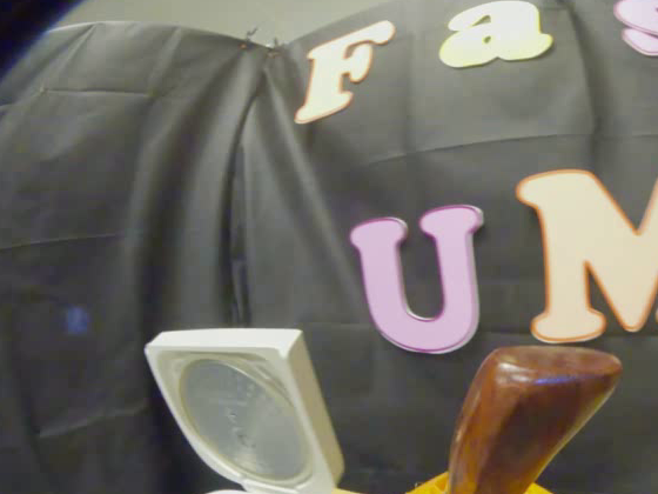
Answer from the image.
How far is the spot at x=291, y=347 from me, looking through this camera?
33.6 cm

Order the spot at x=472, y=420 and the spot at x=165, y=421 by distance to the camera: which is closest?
the spot at x=472, y=420

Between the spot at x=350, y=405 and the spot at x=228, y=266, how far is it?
45.9 cm

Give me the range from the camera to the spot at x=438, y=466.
61.4 cm

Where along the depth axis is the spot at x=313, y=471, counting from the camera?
33.1 cm

